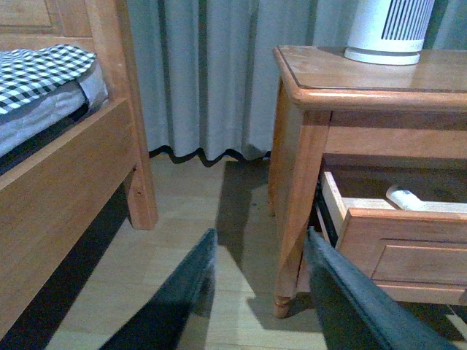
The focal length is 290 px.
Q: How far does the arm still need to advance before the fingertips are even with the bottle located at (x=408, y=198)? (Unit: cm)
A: 25.6 centimeters.
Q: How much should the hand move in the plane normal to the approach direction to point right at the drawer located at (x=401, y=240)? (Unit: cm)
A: Right by 17.5 centimeters / down by 14.7 centimeters.
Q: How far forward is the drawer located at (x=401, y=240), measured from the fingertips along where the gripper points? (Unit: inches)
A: 6.4 inches.
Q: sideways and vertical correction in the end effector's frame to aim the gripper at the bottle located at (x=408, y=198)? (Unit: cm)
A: Right by 23.5 centimeters / down by 15.5 centimeters.
